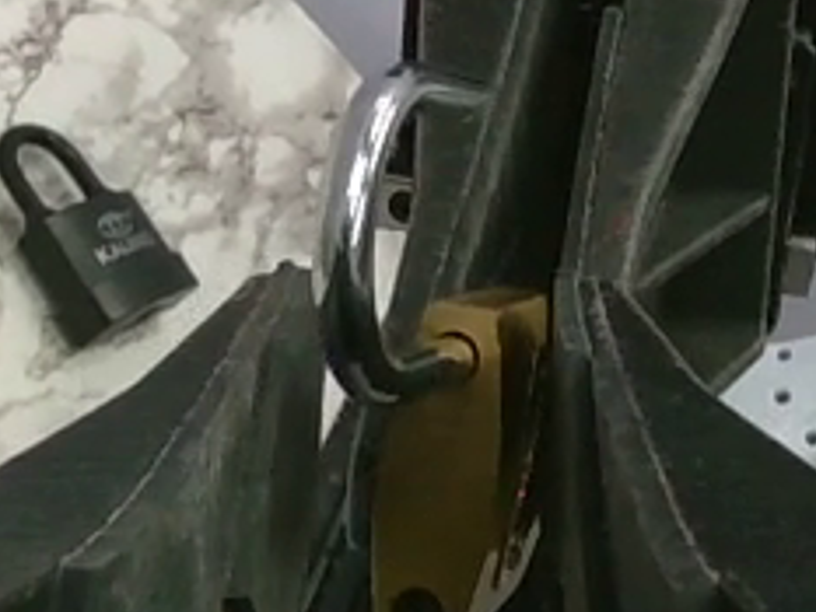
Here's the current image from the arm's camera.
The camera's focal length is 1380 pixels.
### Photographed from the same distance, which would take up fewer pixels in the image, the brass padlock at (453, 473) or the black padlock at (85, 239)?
the brass padlock

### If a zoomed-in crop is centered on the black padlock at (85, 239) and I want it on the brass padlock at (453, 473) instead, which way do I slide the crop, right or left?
right

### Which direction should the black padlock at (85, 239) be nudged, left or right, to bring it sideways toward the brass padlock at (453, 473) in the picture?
right

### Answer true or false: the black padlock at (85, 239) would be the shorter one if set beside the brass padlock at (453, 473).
false

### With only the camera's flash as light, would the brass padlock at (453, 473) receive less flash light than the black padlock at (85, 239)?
no

